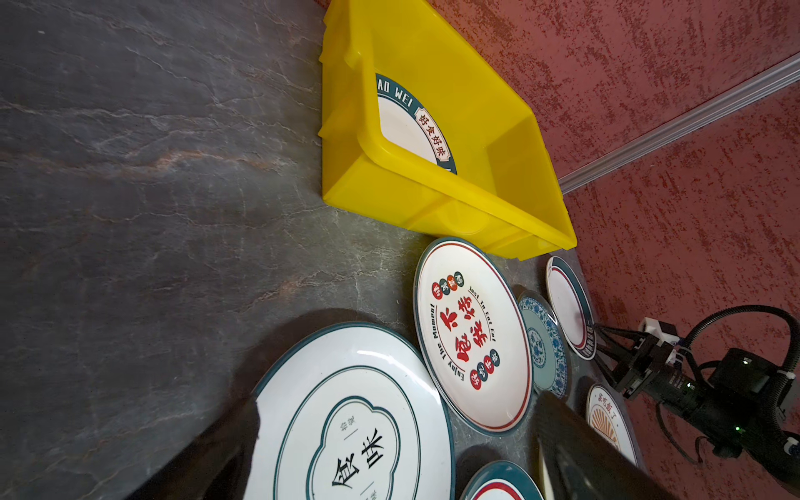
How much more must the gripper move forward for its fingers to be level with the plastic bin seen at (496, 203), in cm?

19.8 centimeters

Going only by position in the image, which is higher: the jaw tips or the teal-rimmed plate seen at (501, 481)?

The jaw tips

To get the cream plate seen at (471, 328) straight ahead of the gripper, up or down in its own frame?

Down

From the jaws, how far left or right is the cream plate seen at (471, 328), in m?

Right: 0.089 meters

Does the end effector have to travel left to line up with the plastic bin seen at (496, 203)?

No

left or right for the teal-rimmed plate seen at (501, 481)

Right

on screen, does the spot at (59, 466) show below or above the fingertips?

Below

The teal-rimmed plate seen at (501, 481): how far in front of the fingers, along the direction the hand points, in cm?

8.8 centimeters

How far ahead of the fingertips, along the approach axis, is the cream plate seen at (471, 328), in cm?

19.2 centimeters

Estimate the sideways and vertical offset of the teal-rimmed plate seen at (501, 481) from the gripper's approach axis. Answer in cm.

Right: 10.4 centimeters; down: 22.8 centimeters

